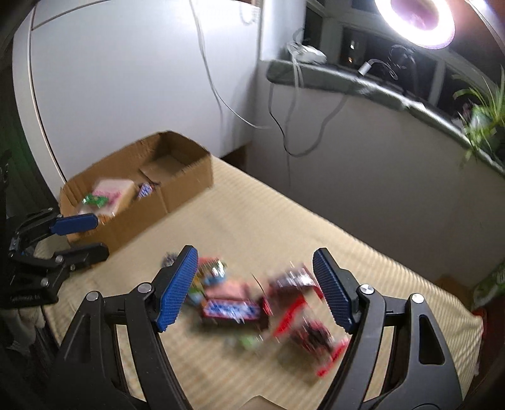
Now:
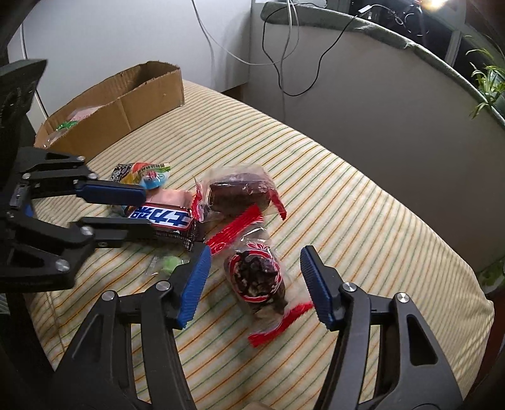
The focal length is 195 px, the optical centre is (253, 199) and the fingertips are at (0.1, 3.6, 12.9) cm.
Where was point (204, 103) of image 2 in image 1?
[232, 187]
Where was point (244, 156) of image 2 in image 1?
[282, 248]
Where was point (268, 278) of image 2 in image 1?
[315, 331]
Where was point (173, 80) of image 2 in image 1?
[205, 167]
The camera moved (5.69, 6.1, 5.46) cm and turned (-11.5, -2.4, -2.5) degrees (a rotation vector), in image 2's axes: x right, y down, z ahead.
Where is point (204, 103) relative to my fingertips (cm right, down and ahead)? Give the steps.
In image 1: (232, 187)
Lens distortion: too large to triangulate
Depth: about 27.2 cm
Right of the camera: about -7.8 cm
Down from the camera: about -15.0 cm
Offset = (right, down, depth) - fingertips = (-7.8, -15.0, 27.2) - (0.1, 3.6, 12.9) = (-7.9, -18.6, 14.3) cm
Is that point where the fingertips would close? no
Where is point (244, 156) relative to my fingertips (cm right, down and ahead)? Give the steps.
In image 1: (282, 248)
Lens distortion: small
Corrected for the turn = (282, 248) rotated by (11.5, 2.4, 2.5) degrees = (288, 209)
Parallax in y = 209 - 156 = 53 px
Pixels from centre = 209 - 199 = 10 px
Depth = (focal length * move down - pixels from centre * move ahead) / parallax = (195 * 6.1 - 10 * 5.46) / 53 = (1189.5 - 54.6) / 53 = 1134.9 / 53 = 21.4 cm
Right of the camera: about -1.0 cm
Down from the camera: about -4.9 cm
Offset = (right, down, depth) - fingertips = (-1.0, -4.9, 21.4) - (0.1, 3.6, 12.9) = (-1.1, -8.5, 8.5) cm
Is that point where the fingertips would close? no
